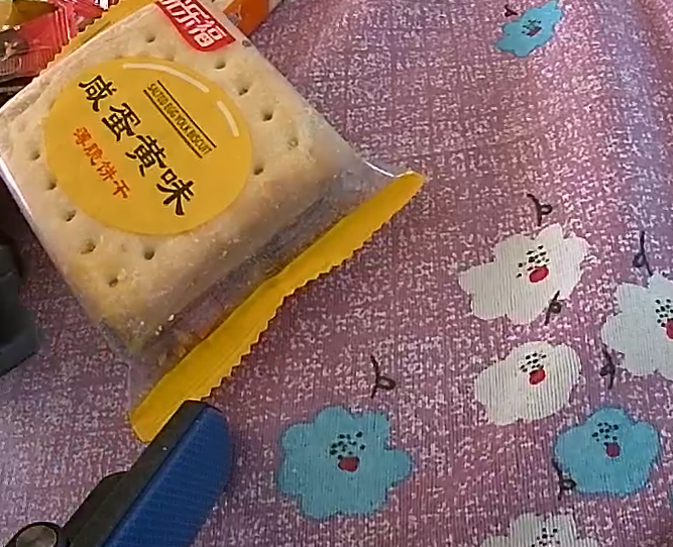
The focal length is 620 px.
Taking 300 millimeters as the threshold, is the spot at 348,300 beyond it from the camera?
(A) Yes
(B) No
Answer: (B) No
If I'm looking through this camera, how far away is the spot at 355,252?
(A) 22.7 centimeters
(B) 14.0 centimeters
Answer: (B) 14.0 centimeters
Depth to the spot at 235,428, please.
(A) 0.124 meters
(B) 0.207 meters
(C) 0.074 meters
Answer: (A) 0.124 meters
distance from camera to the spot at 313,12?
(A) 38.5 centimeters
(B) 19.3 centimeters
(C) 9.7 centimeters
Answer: (B) 19.3 centimeters
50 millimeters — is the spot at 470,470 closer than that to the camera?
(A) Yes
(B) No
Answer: (B) No
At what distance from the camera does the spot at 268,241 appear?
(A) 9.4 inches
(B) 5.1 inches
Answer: (B) 5.1 inches
